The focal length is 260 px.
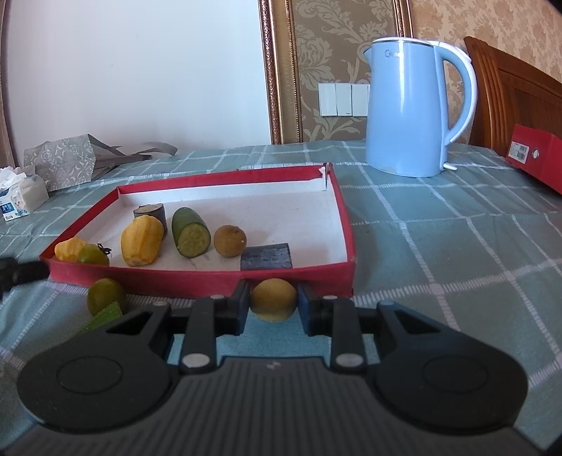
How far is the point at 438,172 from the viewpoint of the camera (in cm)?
38.6

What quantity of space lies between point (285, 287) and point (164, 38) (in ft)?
2.820

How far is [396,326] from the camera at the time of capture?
0.069 m

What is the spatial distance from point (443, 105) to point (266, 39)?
0.458 meters

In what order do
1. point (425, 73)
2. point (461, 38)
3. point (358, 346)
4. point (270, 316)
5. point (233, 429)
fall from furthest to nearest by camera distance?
point (461, 38)
point (425, 73)
point (270, 316)
point (358, 346)
point (233, 429)

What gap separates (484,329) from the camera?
0.132 meters

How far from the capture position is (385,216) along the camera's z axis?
0.934 feet

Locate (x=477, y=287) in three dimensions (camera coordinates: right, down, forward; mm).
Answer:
(176, 56, 168)

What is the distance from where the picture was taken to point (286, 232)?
0.874 feet

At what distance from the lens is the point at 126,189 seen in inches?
14.25

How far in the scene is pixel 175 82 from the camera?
70.0 centimetres

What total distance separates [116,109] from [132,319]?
0.930 meters

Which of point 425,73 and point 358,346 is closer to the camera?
point 358,346

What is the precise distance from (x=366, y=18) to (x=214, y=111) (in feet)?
1.746

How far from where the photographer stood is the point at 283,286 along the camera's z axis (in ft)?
0.444

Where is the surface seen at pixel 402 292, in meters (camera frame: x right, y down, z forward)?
(0.101, 0.055, 0.181)

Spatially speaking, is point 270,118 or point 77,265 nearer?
point 77,265

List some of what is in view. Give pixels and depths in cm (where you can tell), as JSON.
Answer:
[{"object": "red box", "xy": [537, 158]}, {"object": "cut cucumber", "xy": [190, 237], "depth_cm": 23.3}, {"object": "green fruit", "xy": [92, 255], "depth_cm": 20.6}, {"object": "large yellow pepper-like fruit", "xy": [141, 240], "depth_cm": 22.7}, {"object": "brown round fruit", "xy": [230, 241], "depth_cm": 23.0}, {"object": "dark cylinder", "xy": [151, 212], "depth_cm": 25.8}]
